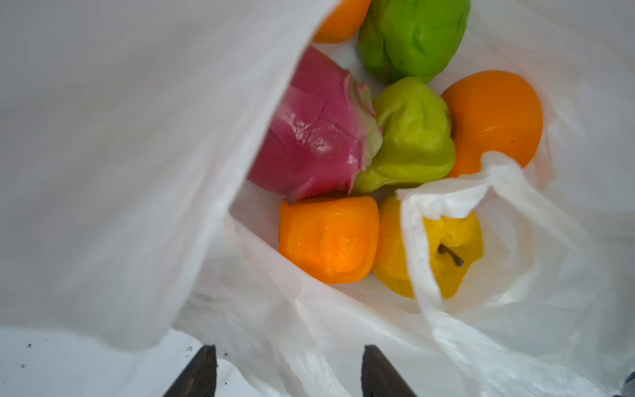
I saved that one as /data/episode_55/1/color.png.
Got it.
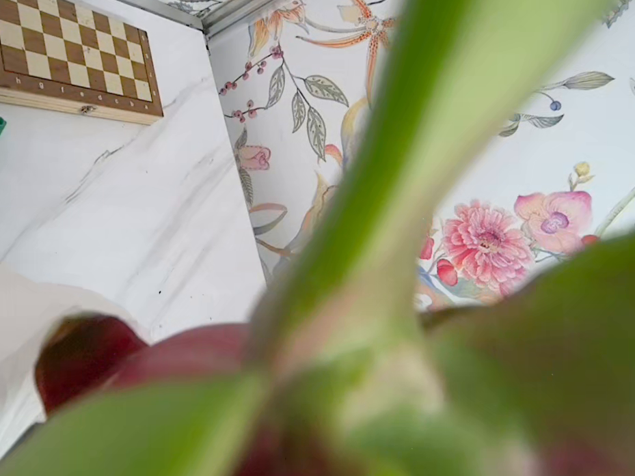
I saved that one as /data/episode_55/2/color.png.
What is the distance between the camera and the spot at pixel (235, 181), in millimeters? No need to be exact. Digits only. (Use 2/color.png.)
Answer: 771
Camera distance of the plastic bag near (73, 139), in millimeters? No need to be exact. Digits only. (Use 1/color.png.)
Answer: 177
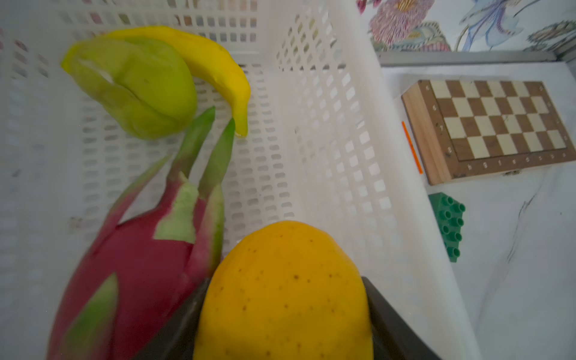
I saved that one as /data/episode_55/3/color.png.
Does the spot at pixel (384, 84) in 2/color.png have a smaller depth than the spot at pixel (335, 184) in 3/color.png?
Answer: Yep
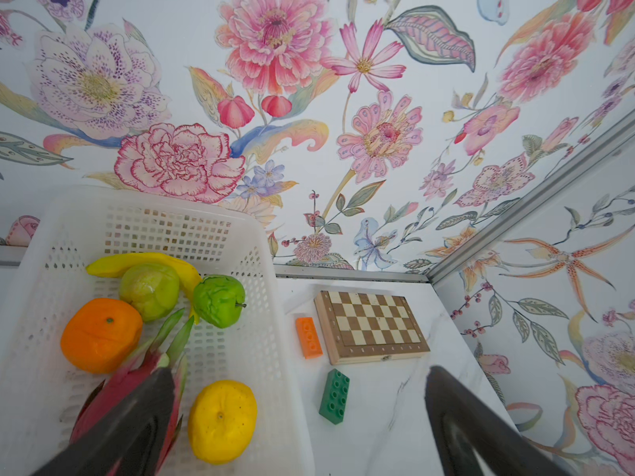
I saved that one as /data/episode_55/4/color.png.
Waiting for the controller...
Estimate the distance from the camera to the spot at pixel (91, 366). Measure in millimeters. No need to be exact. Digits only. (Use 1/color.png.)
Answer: 183
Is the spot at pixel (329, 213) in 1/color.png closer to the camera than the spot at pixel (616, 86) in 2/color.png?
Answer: Yep
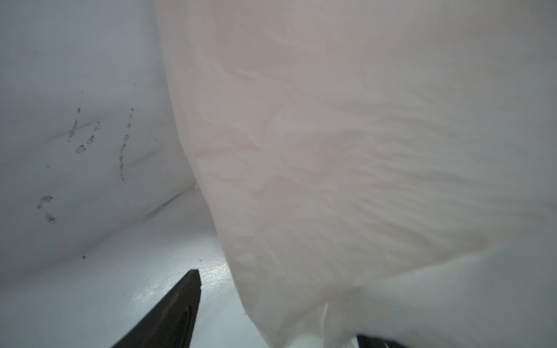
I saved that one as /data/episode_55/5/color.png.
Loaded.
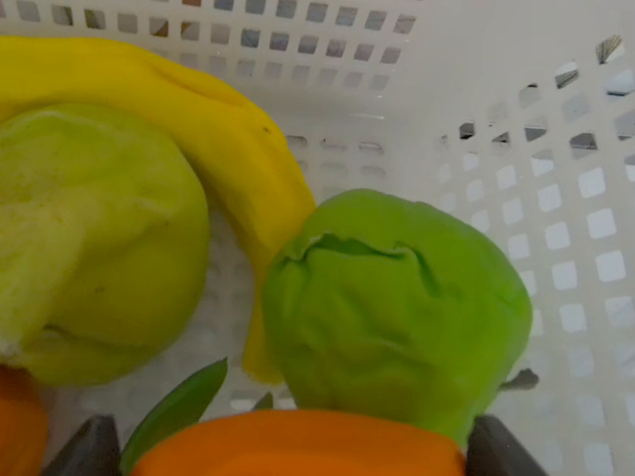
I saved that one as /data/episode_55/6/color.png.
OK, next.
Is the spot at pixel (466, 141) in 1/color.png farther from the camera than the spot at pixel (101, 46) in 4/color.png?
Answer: Nope
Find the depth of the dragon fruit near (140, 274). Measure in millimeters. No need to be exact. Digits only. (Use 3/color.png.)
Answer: 91
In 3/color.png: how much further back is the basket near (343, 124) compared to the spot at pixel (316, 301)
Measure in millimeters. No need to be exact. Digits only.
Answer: 82
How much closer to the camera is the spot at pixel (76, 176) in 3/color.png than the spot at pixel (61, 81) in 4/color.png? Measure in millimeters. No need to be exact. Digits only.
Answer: 77
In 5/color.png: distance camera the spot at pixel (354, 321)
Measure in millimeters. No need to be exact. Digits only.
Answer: 87
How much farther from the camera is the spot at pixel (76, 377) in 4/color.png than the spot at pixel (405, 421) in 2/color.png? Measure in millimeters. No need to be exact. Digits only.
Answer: 212
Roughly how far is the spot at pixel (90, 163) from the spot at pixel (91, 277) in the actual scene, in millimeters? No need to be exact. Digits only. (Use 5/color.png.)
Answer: 71
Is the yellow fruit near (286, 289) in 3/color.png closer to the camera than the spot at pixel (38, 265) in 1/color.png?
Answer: Yep
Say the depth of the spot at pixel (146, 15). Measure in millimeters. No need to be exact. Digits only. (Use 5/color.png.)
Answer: 145
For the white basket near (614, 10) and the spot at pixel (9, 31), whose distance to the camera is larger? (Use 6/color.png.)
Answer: spot at pixel (9, 31)
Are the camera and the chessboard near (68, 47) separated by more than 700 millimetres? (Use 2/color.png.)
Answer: Nope
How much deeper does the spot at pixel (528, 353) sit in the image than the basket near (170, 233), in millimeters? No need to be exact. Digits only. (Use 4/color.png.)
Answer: 289
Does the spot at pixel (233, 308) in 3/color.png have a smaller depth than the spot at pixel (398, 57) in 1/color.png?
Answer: Yep
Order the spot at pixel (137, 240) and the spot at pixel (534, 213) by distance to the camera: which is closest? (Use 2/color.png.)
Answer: spot at pixel (137, 240)
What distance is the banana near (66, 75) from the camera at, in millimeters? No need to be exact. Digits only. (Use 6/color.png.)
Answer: 149
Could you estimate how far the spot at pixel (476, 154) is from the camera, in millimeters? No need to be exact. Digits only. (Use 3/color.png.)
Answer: 238
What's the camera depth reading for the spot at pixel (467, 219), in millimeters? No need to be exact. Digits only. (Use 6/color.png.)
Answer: 183
